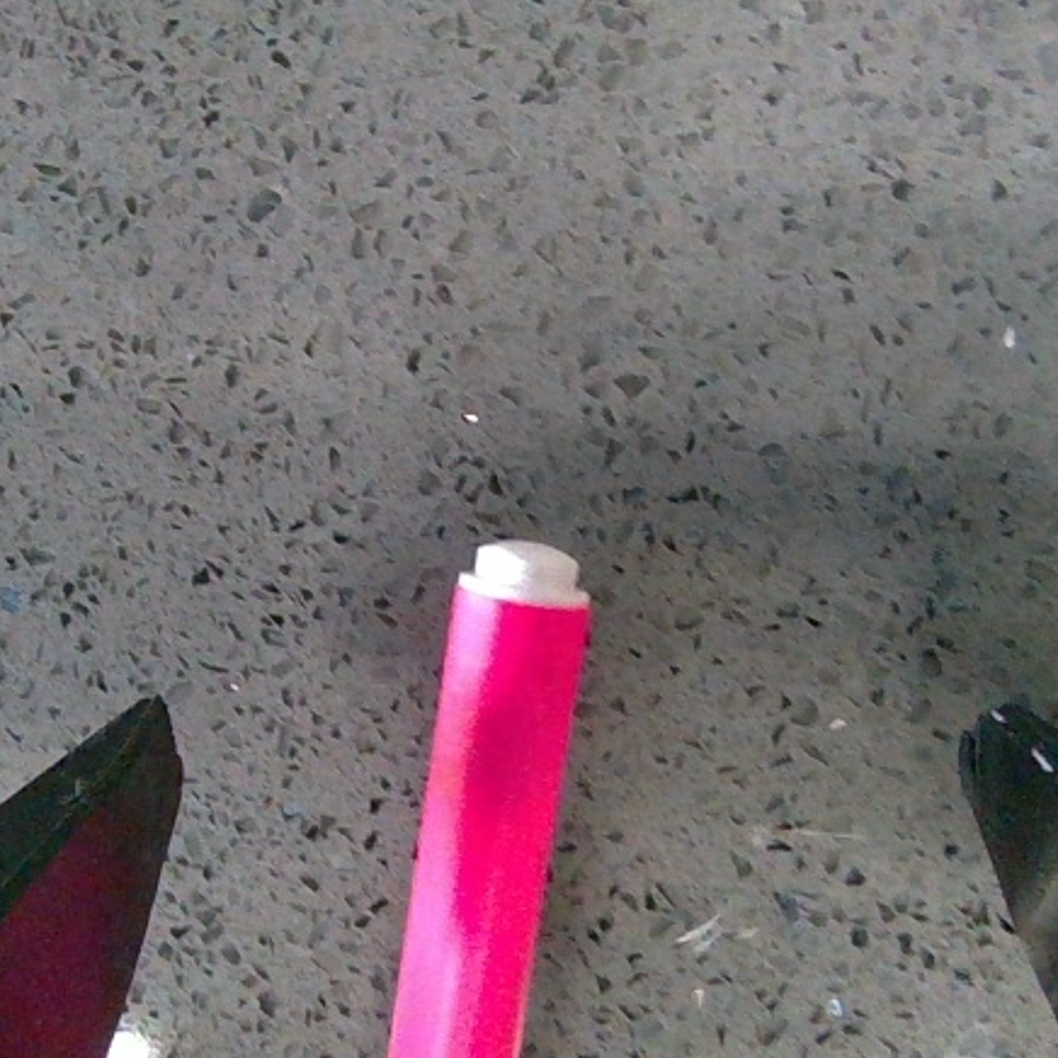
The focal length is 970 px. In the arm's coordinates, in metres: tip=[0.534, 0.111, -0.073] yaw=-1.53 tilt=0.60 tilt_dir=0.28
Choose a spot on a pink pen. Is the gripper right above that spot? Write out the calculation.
Pink pen: at (518, 612)
Going straight down, the gripper lands at: (561, 720)
Gap right in the picture ≈ -0.006 m
Gap up in the picture ≈ 0.012 m
Picture right, in the arm's axes = (cos(yaw), sin(yaw)) = (cos(-1.53), sin(-1.53)) = (0.041, -0.999)
Picture up, in the arm's axes = (-sin(yaw), cos(yaw)) = (0.999, 0.041)
Move = gap right × picture right + gap up × picture up = -0.006 × (0.041, -0.999) + 0.012 × (0.999, 0.041) = (0.012, 0.006) m
New position = tip + move = (0.534, 0.111) + (0.012, 0.006) = (0.546, 0.117) m
Length of the move = √(0.012² + 0.006²) = 0.013 m
Lined up (within 0.02 m)? 0.013 < 0.02, so yes
